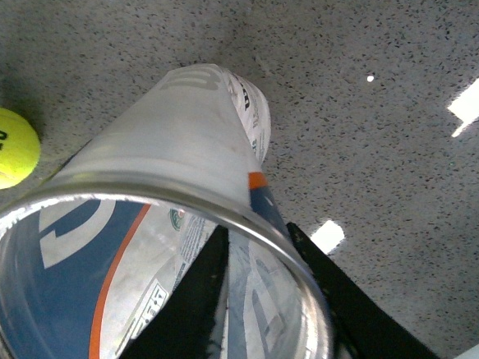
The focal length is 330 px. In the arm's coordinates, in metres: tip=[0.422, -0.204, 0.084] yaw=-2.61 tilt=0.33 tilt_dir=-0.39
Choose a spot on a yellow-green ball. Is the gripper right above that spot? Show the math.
Yellow-green ball: pixel (0, 149)
Spot straight below the gripper: (274, 140)
Error right in the picture: about -0.198 m
Error up in the picture: about -0.007 m
Picture right, in the arm's axes = (cos(yaw), sin(yaw)) = (cos(-2.61), sin(-2.61)) = (-0.862, -0.507)
Picture up, in the arm's axes = (-sin(yaw), cos(yaw)) = (0.507, -0.862)
Move = error right * picture right + error up * picture up = -0.198 * (-0.862, -0.507) + (-0.007) * (0.507, -0.862) = (0.167, 0.106) m
New position = tip + move = (0.422, -0.204) + (0.167, 0.106) = (0.589, -0.098) m
Distance to move = sqrt(0.167^2 + 0.106^2) = 0.198 m
Lined up (within 0.02 m)? 0.198 >= 0.02, so no
